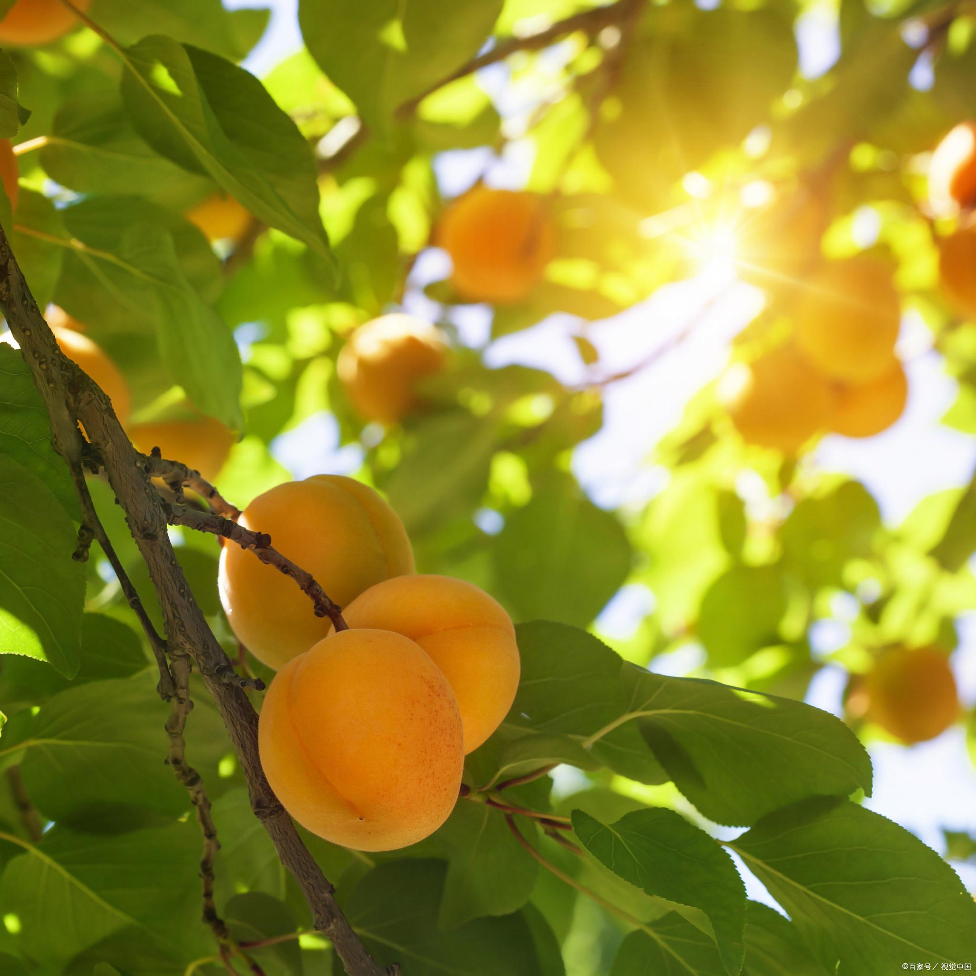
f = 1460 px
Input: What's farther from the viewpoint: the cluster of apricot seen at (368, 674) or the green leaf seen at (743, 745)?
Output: The green leaf.
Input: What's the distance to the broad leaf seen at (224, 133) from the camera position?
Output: 404 mm.
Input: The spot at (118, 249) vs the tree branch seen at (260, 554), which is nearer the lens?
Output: The tree branch seen at (260, 554).
